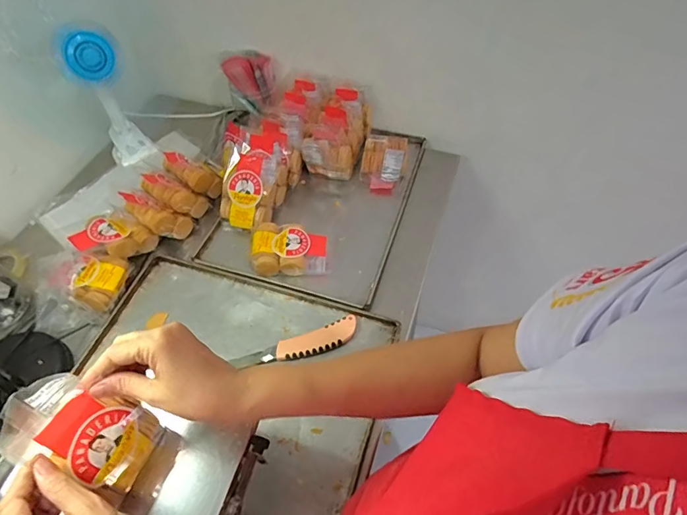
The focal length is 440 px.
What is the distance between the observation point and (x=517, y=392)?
0.867 ft

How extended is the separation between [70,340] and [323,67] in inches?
26.64

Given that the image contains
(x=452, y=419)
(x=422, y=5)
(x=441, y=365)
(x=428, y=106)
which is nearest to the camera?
(x=452, y=419)

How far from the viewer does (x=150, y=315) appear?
69.8 centimetres

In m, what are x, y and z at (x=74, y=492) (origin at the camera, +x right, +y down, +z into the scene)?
(-0.189, 0.166, 0.310)

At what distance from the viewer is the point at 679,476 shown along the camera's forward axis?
168 mm

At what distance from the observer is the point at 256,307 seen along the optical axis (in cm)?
70.5

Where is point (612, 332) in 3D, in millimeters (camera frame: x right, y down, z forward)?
(145, 40, 238)

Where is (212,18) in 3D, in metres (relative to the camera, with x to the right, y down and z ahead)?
(-0.267, -0.490, 0.899)

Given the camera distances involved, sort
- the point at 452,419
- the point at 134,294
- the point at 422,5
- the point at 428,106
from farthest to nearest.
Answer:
the point at 428,106, the point at 134,294, the point at 422,5, the point at 452,419

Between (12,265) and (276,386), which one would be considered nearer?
(276,386)

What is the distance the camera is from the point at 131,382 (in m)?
0.351

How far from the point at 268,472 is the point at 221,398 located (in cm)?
27.5

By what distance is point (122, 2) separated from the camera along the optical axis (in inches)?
35.70

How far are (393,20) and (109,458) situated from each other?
689 mm

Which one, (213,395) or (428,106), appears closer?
(213,395)

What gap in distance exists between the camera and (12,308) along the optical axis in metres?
0.711

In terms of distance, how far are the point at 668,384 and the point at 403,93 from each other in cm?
74.4

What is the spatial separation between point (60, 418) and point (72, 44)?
0.636 meters

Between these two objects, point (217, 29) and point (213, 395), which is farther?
point (217, 29)

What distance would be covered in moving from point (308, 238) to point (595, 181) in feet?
1.679

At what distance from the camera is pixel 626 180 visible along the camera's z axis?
74.5cm

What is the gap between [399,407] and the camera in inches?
15.21
